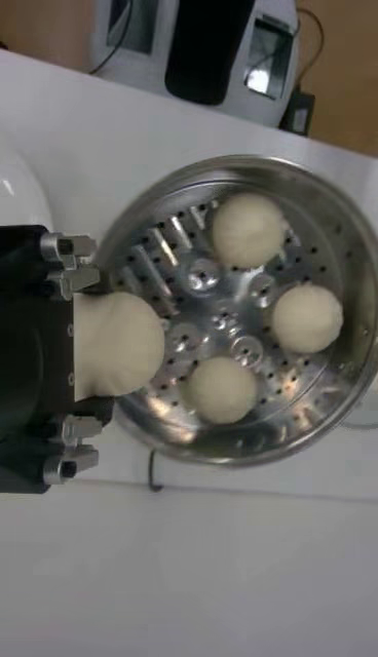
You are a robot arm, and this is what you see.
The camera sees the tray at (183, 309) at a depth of 37 cm.
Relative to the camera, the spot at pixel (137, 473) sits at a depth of 55 cm.
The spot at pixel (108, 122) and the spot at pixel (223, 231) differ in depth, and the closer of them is the spot at pixel (223, 231).
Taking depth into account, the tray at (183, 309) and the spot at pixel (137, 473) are 32 cm apart.
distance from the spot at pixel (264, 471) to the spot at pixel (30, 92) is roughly 67 cm
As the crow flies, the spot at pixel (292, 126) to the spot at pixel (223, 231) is 109 cm.
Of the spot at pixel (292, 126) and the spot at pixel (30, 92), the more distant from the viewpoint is the spot at pixel (292, 126).
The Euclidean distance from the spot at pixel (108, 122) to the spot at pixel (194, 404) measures 40 cm.
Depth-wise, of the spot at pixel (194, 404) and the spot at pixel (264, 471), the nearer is the spot at pixel (194, 404).
